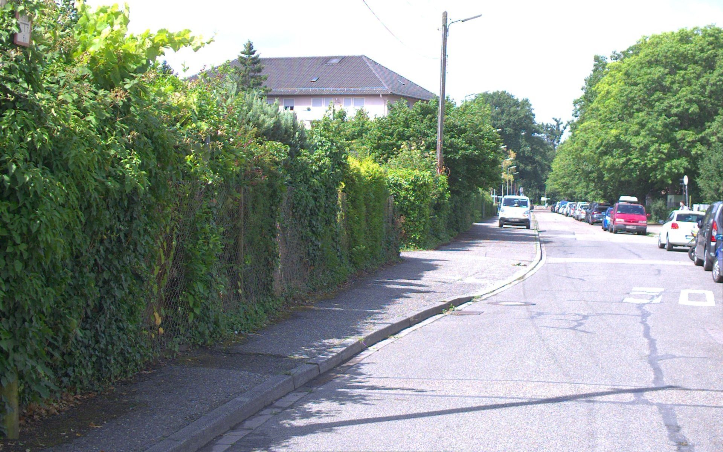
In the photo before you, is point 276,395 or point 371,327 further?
point 371,327

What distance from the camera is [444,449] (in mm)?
8331

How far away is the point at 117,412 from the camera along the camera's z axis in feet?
28.4

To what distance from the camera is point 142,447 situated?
762cm

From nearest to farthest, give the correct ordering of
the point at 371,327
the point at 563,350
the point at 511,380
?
the point at 511,380, the point at 563,350, the point at 371,327

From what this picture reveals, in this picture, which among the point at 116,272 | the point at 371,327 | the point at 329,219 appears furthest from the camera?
the point at 329,219

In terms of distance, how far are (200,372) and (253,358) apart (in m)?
1.28

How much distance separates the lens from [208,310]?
12.1m

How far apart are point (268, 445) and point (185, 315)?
154 inches

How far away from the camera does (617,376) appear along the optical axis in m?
11.9

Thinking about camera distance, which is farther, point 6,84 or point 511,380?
point 511,380

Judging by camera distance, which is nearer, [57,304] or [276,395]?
[57,304]

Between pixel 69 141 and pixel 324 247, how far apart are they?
11.2 m

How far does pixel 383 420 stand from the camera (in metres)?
9.36

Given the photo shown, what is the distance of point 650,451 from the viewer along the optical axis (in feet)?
27.2

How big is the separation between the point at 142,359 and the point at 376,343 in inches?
166

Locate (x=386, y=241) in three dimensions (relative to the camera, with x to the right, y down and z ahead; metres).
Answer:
(0.58, 0.42, 26.94)

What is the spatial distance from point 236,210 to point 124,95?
415 centimetres

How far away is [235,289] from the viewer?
13219 millimetres

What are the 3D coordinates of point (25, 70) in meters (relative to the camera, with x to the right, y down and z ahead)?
(-1.84, -0.83, 7.12)

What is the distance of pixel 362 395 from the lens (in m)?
10.6

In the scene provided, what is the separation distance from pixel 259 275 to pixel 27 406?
732cm

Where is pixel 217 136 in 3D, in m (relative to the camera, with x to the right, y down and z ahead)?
(-1.23, -0.73, 11.22)
